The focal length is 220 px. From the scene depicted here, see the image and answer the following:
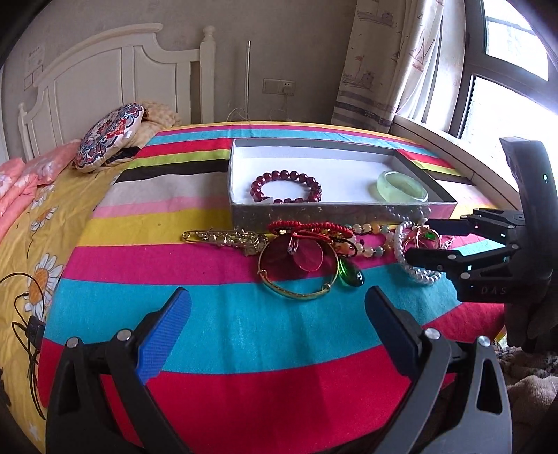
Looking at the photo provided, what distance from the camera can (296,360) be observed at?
0.111m

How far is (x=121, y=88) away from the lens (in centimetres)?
71.6

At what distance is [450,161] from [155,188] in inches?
29.31

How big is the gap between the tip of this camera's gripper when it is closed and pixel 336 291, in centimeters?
4.9

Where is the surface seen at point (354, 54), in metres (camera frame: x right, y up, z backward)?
(0.346, 0.794, -0.687)

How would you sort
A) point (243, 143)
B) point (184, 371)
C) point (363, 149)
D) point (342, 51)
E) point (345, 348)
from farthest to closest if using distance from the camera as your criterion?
point (342, 51)
point (363, 149)
point (243, 143)
point (345, 348)
point (184, 371)

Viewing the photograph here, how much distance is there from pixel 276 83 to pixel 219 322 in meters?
1.183

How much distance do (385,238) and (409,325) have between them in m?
0.142

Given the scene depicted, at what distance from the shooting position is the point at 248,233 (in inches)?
7.13

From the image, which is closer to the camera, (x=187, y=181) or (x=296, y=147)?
(x=187, y=181)

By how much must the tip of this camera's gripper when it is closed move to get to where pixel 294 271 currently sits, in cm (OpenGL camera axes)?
(1.3, 0.3, -3.2)

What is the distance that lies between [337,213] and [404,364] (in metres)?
0.145

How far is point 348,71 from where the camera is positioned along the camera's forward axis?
75.0 centimetres

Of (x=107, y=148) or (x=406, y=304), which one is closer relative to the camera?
(x=406, y=304)

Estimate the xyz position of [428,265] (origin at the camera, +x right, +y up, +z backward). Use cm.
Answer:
(12.3, -2.9, -14.3)

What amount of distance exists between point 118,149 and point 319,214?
810mm

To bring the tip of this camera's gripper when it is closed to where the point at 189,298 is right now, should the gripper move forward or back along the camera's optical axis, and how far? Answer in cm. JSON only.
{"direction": "back", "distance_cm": 2.0}

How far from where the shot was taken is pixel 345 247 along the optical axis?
0.171 meters

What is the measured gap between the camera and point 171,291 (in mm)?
138

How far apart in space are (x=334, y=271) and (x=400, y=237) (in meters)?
0.085

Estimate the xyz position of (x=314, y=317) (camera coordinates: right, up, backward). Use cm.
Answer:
(2.4, -5.8, -13.4)

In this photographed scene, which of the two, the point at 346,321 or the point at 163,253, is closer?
the point at 346,321

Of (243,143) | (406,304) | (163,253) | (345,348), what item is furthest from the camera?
(243,143)

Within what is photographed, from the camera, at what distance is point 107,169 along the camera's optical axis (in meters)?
0.632

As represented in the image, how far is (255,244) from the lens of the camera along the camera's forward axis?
0.172 metres

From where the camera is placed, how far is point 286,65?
2.942 feet

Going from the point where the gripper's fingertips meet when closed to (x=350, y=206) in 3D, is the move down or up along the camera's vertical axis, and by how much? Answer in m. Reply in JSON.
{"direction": "up", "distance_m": 0.056}
